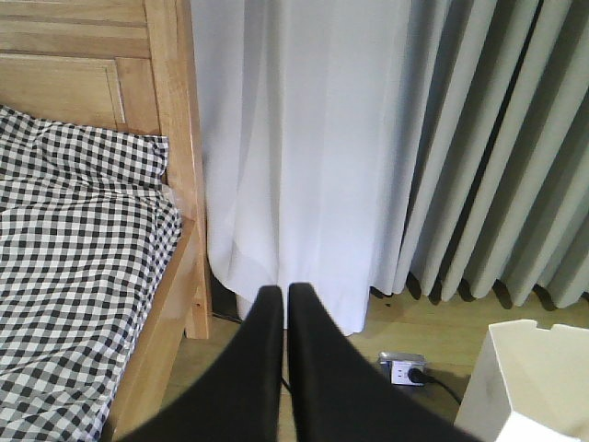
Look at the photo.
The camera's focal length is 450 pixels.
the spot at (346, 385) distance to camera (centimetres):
7.3
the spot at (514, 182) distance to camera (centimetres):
115.7
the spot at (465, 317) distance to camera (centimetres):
134.8
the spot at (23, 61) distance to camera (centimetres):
82.9
